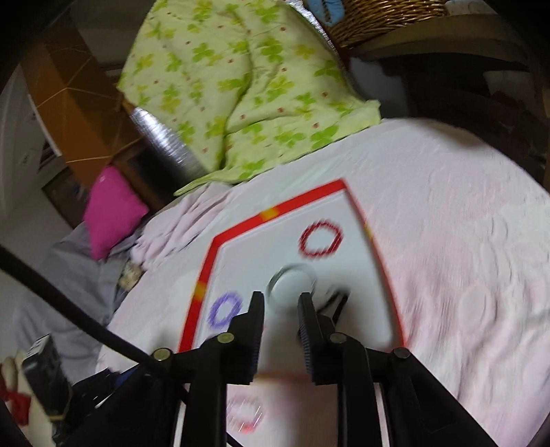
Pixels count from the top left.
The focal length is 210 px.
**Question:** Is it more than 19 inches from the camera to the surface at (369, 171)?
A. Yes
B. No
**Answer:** B

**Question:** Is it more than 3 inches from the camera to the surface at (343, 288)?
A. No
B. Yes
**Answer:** B

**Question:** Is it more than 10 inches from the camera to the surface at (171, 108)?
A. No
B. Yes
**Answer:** B

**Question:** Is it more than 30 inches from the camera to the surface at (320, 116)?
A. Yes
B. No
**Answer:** B

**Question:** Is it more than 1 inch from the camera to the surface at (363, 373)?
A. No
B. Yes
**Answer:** B

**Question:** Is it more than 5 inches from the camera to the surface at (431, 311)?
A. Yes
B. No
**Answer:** A

